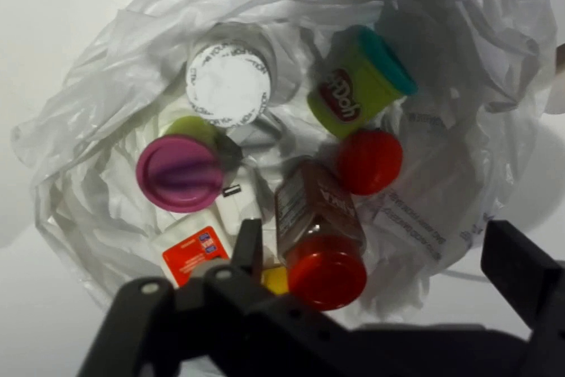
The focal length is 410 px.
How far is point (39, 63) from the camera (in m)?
0.260
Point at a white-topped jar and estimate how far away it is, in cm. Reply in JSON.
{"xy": [229, 84], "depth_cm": 19.2}
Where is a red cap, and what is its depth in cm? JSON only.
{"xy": [327, 278], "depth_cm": 22.2}
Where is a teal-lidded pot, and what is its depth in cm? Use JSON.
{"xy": [359, 82], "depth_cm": 23.6}
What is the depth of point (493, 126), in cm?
25.5
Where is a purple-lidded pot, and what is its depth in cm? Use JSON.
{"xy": [180, 173], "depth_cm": 24.8}
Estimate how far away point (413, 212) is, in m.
0.281
